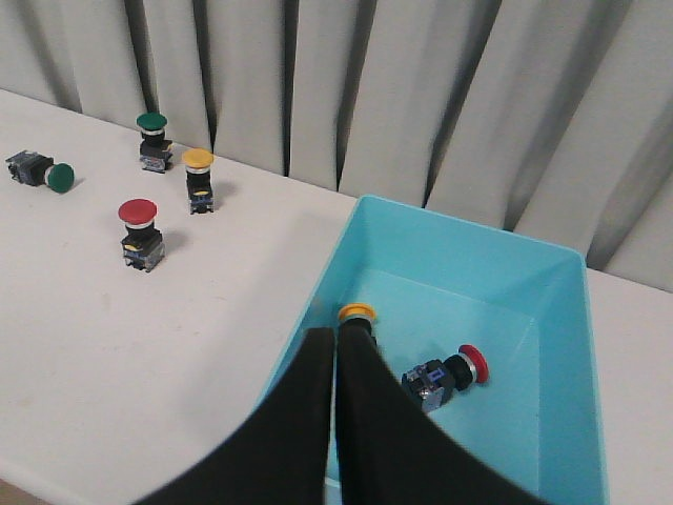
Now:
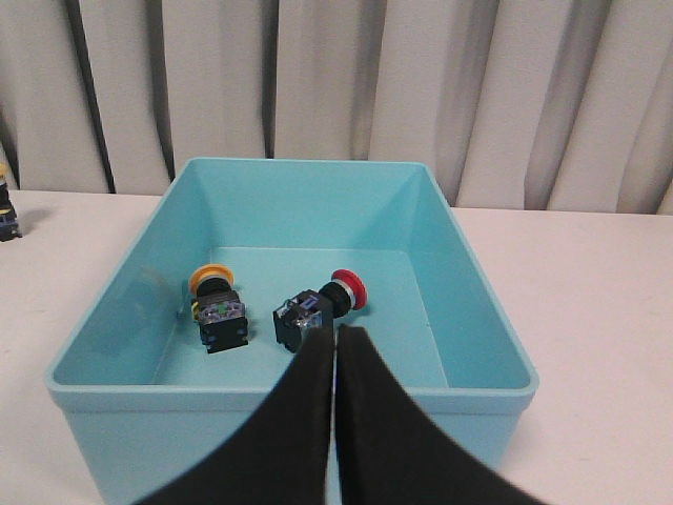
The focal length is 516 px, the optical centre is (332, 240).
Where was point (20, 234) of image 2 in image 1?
[212, 209]
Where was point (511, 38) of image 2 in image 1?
out of view
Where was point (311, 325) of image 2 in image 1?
[432, 398]
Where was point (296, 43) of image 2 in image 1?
[489, 96]
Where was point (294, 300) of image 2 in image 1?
[423, 367]
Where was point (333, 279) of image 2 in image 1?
[460, 352]
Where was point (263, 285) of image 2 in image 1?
[398, 322]
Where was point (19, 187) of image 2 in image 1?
[213, 151]
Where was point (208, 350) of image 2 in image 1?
hidden
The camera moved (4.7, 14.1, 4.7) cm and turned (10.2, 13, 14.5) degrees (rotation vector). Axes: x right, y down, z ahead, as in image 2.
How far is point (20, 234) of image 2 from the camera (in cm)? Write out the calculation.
Same point in image 1: (212, 209)
Lens distortion: small
Without the rotation = (212, 209) rotated by (-10.2, -13, -14.5) degrees = (86, 352)
Shift in y = 352 - 234 = 118 px
Pixels from centre = 352 - 240 = 112 px
Depth = (focal length · move down - pixels from centre · move ahead) / shift = (516 · 14.1 - 112 · 4.7) / 118 = (7275.6 - 526.4) / 118 = 6749.2 / 118 = 57.2 cm
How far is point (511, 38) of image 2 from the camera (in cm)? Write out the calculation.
Same point in image 1: out of view, so can't triangulate
Depth by eye ≈ 57.7 cm
